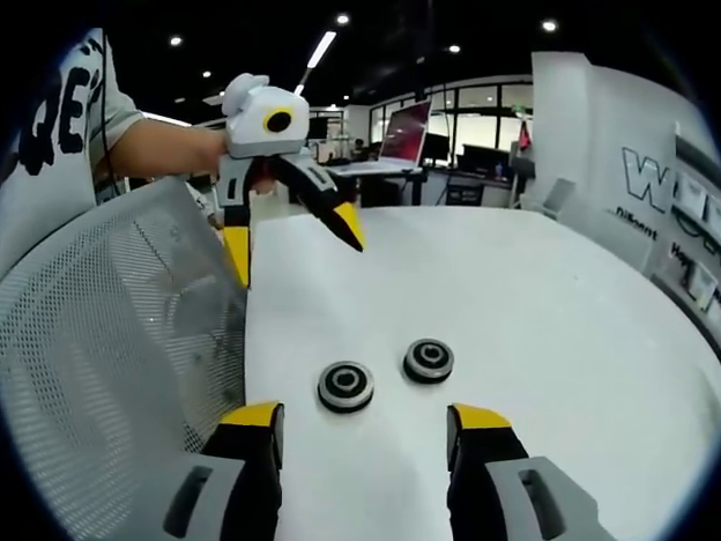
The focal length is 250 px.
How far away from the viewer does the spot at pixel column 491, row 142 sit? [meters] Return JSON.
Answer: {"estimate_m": 2.638}
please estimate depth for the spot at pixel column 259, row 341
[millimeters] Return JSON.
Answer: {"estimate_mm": 226}
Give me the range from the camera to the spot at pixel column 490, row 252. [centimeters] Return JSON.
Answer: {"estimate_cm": 42.6}
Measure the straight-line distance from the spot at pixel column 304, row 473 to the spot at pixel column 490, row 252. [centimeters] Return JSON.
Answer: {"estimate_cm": 45.5}
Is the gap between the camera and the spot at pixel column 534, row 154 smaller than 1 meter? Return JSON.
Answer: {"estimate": false}
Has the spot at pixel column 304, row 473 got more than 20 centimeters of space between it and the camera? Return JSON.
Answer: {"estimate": false}
